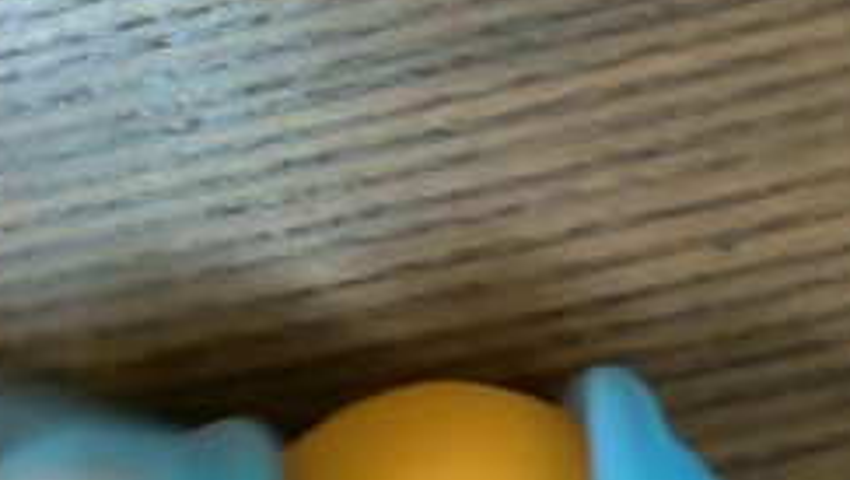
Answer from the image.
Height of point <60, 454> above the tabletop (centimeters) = 2.4
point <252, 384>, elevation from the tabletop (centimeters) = 0.0
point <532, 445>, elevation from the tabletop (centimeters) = 2.0
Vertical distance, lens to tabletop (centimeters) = 9.4
